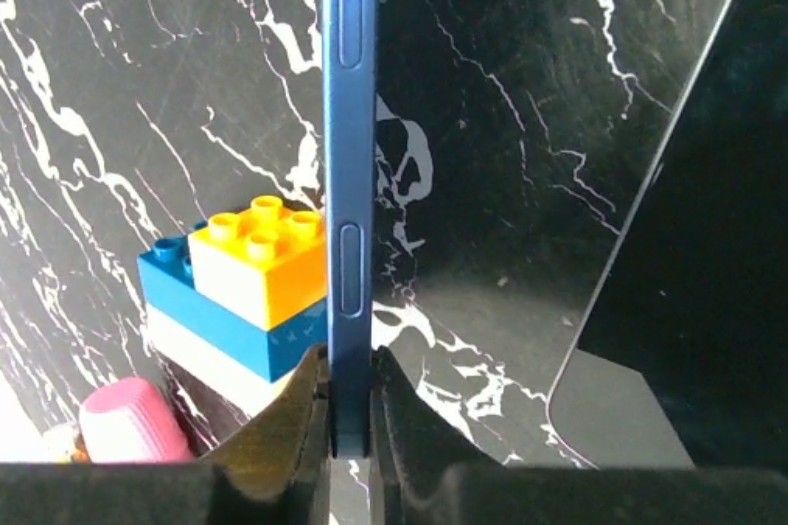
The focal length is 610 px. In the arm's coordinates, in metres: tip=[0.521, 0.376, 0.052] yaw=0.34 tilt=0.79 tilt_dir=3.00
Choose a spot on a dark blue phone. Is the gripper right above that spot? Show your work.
Dark blue phone: at (347, 174)
Going straight down, the gripper lands at: (426, 313)
Gap right in the picture: about 0.011 m, ignoring height (the point only appears left of the landing spot because of the viewpoint)
Gap up in the picture: about 0.055 m
Picture right, in the arm's axes = (cos(yaw), sin(yaw)) = (cos(0.34), sin(0.34)) = (0.943, 0.333)
Picture up, in the arm's axes = (-sin(yaw), cos(yaw)) = (-0.333, 0.943)
Move = gap right * picture right + gap up * picture up = 0.011 * (0.943, 0.333) + 0.055 * (-0.333, 0.943) = (-0.008, 0.056) m
New position = tip + move = (0.521, 0.376) + (-0.008, 0.056) = (0.513, 0.432) m
Length of the move = sqrt((-0.008)^2 + 0.056^2) = 0.057 m
Lined up (within 0.02 m)? 0.057 >= 0.02, so no
